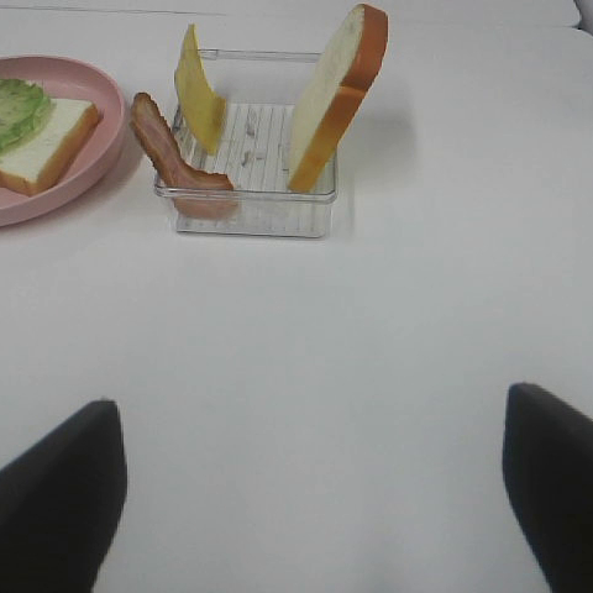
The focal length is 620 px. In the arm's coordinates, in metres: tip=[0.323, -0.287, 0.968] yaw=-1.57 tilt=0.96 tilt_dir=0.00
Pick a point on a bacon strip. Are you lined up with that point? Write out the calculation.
Bacon strip: pixel (150, 126)
Where the gripper would land if it went straight down: below the image
Gap right in the image ~ -0.103 m
Gap up in the image ~ 0.290 m
Image right, in the arm's axes = (cos(yaw), sin(yaw)) = (cos(-1.57), sin(-1.57)) = (0.001, -1.000)
Image up, in the arm's axes = (-sin(yaw), cos(yaw)) = (1.000, 0.001)
Move = gap right * image right + gap up * image up = -0.103 * (0.001, -1.000) + 0.290 * (1.000, 0.001) = (0.290, 0.103) m
Target = tip + move = (0.323, -0.287) + (0.290, 0.103) = (0.613, -0.184) m
Length of the move = sqrt(0.290**2 + 0.103**2) = 0.308 m
Lined up (within 0.02 m)? 0.308 >= 0.02, so no
